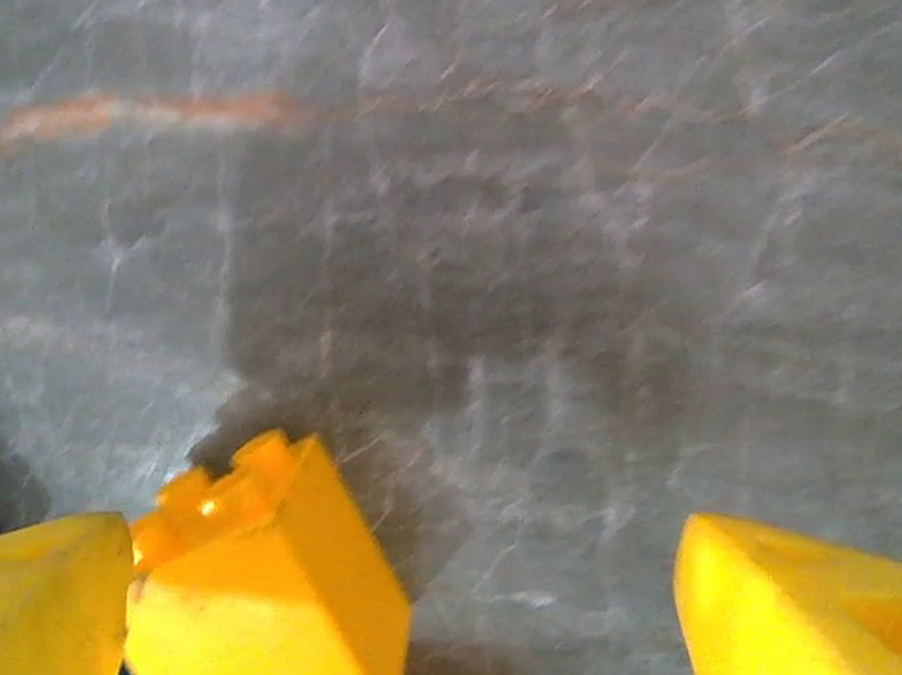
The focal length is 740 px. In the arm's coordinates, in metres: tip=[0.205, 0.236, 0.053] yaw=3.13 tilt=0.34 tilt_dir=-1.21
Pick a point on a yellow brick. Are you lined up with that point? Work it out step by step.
Yellow brick: at (275, 590)
Going straight down, the gripper lands at: (433, 439)
Gap right in the image ≈ -0.020 m
Gap up in the image ≈ -0.012 m
Image right, in the arm's axes = (cos(yaw), sin(yaw)) = (cos(3.13), sin(3.13)) = (-1.000, 0.012)
Image up, in the arm's axes = (-sin(yaw), cos(yaw)) = (-0.012, -1.000)
Move = gap right × image right + gap up × image up = -0.020 × (-1.000, 0.012) + (-0.012) × (-0.012, -1.000) = (0.020, 0.012) m
Goal = tip + move = (0.205, 0.236) + (0.020, 0.012) = (0.225, 0.248) m
Distance to move = √(0.020² + 0.012²) = 0.023 m
Lined up (within 0.02 m)? 0.023 ≥ 0.02, so no
